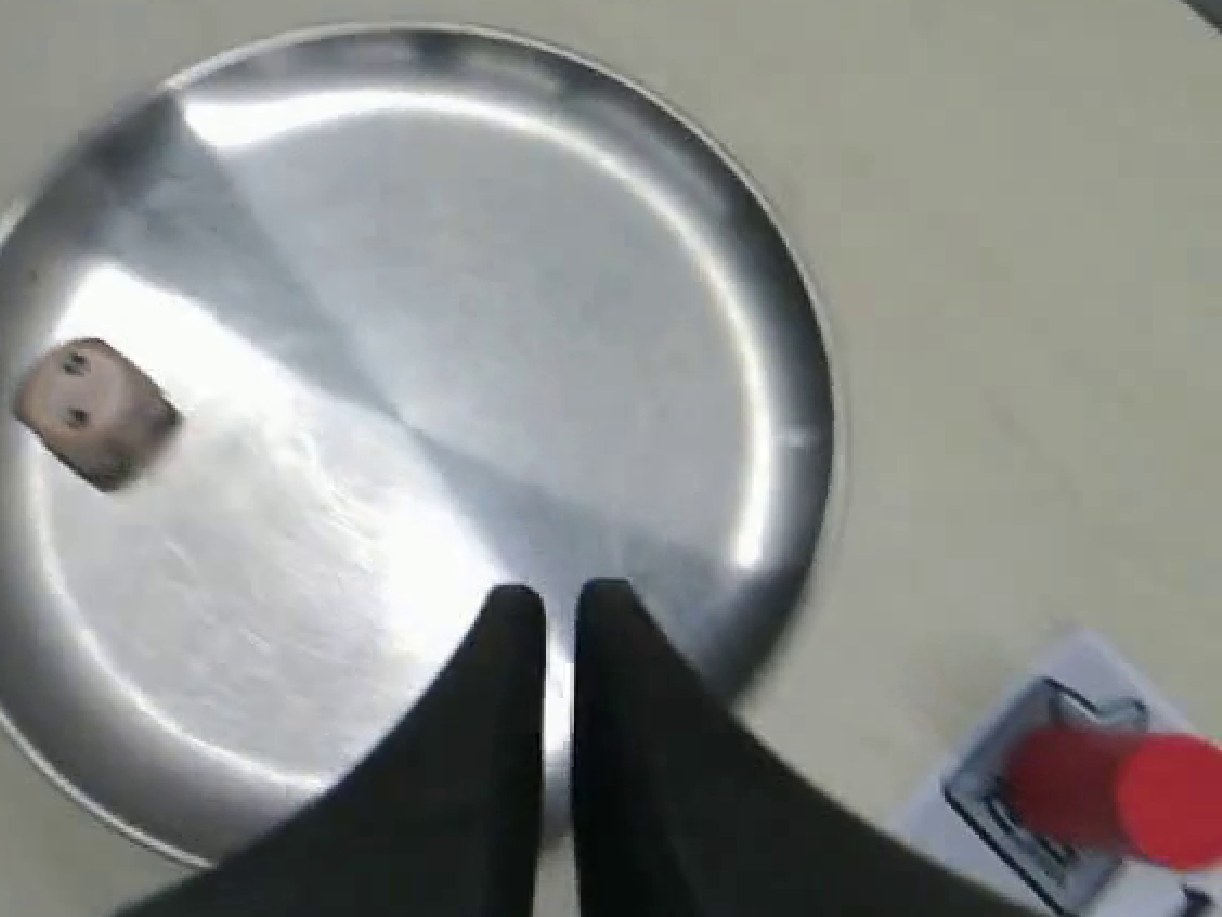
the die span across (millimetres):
42
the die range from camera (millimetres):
287
